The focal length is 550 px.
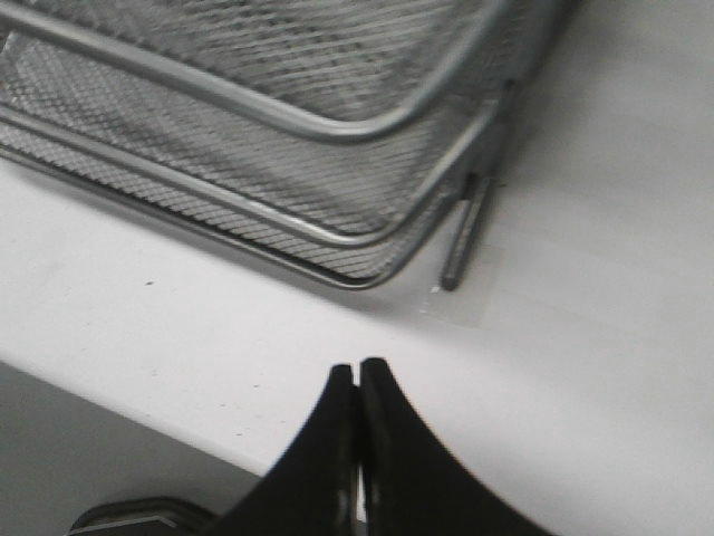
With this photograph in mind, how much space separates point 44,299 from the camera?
282mm

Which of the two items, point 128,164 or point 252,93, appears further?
point 128,164

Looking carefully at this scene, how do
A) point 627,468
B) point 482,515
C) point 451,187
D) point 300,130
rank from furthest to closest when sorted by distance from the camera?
1. point 627,468
2. point 451,187
3. point 300,130
4. point 482,515

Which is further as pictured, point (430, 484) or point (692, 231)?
point (692, 231)

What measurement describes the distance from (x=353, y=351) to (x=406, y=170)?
0.297 feet

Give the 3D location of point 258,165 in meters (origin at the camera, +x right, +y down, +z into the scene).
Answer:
(-0.049, -0.046, 0.286)

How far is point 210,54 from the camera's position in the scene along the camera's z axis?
0.130m

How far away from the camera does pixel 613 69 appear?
28.7 centimetres

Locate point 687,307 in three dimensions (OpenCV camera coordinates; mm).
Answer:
(156, 25, 259)

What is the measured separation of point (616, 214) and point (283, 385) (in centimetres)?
18.2

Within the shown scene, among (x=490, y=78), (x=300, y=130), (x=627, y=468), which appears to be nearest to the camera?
(x=300, y=130)

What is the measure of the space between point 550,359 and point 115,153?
22.6cm

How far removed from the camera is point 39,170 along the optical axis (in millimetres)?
257

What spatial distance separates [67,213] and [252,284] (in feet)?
0.362

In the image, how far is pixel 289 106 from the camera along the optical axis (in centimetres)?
11.9

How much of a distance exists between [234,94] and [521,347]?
0.631 ft

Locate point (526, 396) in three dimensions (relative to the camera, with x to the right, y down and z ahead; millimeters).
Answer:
(80, 66, 256)

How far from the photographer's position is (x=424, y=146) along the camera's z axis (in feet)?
0.538

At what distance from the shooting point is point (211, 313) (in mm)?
274

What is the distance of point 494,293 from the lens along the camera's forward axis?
26.7cm

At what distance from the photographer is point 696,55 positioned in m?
0.286

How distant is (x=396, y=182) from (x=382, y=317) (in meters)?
0.068
